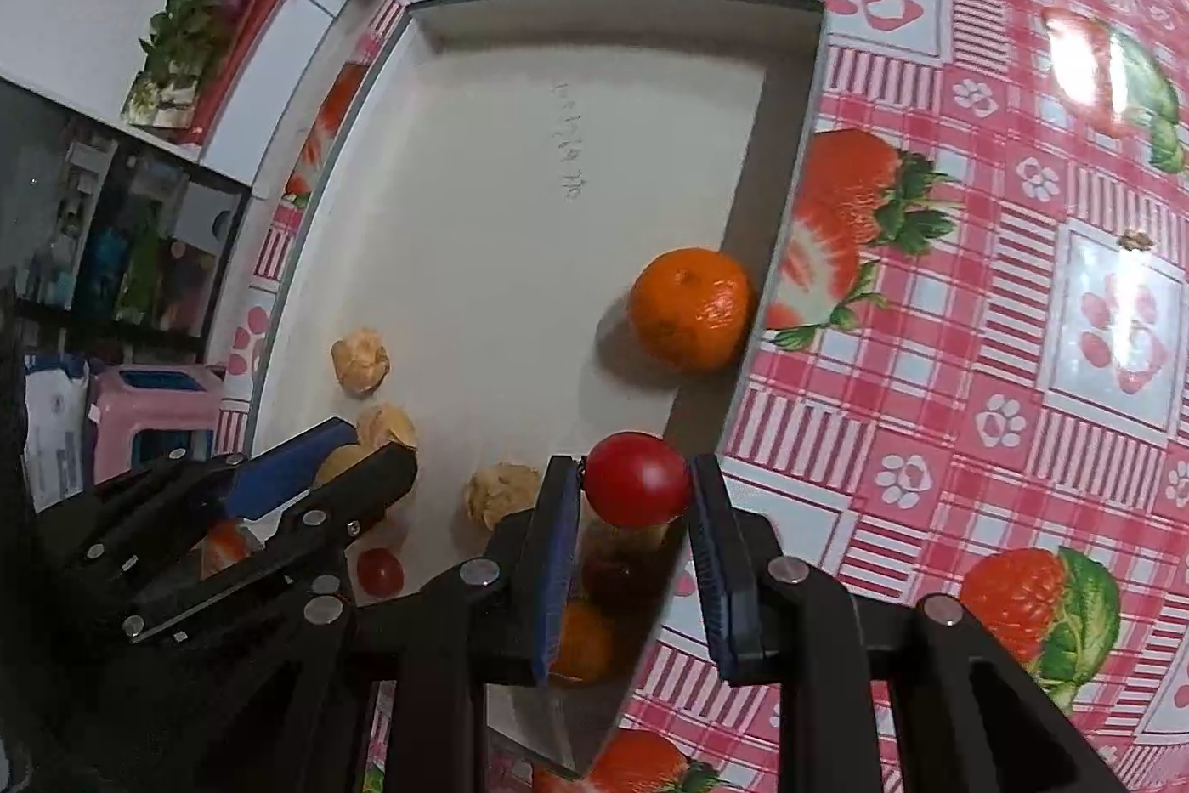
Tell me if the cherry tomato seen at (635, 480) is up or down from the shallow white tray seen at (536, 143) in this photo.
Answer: down
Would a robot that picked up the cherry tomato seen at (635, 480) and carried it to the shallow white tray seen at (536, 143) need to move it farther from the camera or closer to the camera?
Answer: farther
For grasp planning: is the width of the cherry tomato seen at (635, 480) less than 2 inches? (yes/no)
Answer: Yes.
